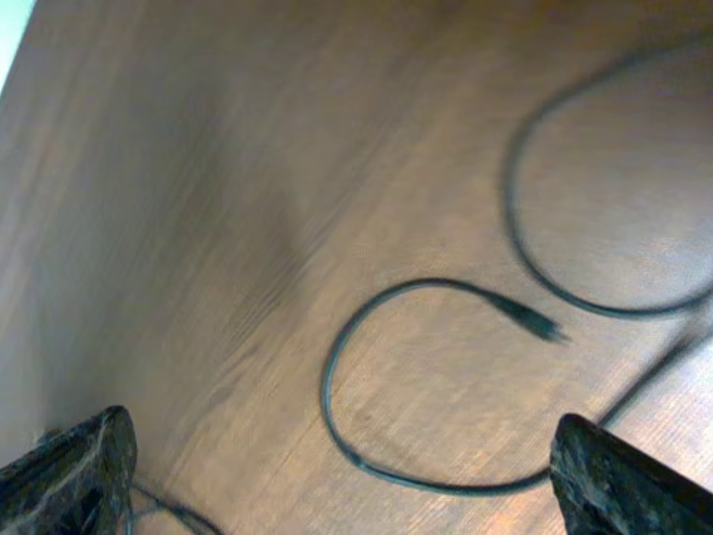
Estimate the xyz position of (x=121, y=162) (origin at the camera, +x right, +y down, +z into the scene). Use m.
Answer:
(-0.228, -0.102, 0.461)

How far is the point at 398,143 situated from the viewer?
14.06 inches

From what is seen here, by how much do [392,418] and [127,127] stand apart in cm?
36.3

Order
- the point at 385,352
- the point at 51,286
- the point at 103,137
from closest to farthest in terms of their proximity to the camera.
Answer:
1. the point at 385,352
2. the point at 103,137
3. the point at 51,286

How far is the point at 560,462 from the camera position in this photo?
0.310 feet

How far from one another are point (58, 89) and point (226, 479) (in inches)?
16.72

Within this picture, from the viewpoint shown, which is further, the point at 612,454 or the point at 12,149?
the point at 12,149

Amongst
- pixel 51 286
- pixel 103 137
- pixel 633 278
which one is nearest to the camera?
pixel 633 278

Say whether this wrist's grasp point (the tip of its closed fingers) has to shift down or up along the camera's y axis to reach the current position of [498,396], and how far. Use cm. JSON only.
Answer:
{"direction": "down", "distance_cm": 5.5}

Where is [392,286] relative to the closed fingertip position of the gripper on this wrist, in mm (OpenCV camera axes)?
(29, -20, 269)

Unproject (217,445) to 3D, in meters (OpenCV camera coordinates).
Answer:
(-0.125, 0.160, 0.431)

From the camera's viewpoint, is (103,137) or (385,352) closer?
(385,352)

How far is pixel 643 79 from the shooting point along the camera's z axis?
0.298 metres

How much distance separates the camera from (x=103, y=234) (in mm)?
474

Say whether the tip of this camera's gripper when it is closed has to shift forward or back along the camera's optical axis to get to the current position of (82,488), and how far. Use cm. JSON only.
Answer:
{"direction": "back", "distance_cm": 2.0}

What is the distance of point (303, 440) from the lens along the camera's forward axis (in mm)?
397

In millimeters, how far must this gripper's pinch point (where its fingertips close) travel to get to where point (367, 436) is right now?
298

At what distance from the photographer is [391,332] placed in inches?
14.40

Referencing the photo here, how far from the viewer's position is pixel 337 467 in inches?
15.22

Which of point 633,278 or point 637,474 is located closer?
point 637,474

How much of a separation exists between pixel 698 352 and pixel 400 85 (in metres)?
0.263

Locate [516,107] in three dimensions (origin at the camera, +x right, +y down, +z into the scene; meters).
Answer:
(0.108, -0.108, 0.326)

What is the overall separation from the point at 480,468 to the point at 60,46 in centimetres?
55.9

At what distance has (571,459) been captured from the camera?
0.294 feet

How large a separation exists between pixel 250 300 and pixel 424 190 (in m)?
0.174

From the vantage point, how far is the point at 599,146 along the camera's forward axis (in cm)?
30.8

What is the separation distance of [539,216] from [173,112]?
32.8 cm
